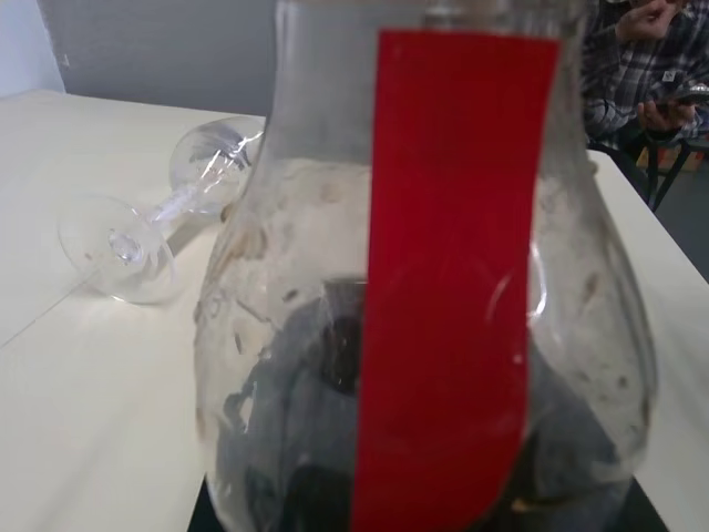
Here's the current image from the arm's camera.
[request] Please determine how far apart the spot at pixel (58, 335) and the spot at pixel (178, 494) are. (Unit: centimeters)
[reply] about 12.3 centimeters
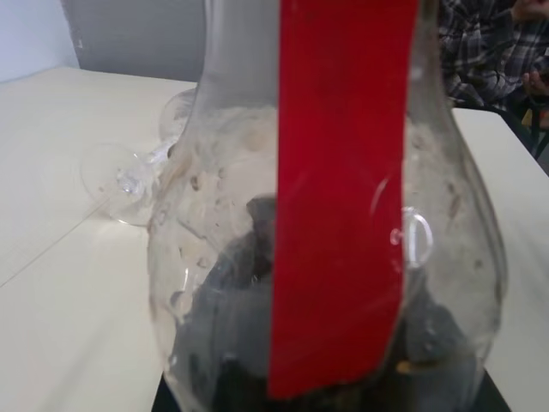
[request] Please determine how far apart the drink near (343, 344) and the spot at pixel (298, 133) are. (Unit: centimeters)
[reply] about 3.7 centimeters
